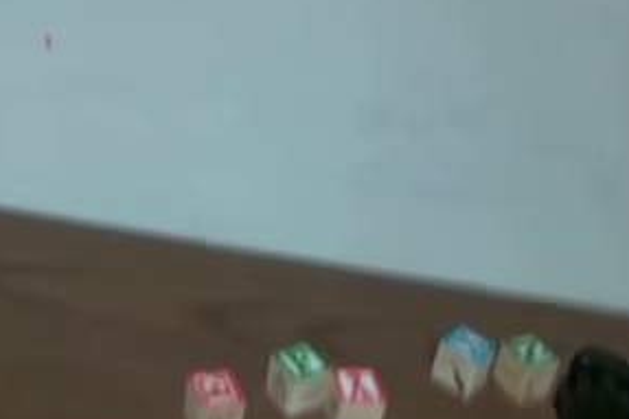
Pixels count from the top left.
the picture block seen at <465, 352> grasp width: 4.0 cm
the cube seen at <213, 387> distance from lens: 44.5 cm
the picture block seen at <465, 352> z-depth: 50.1 cm
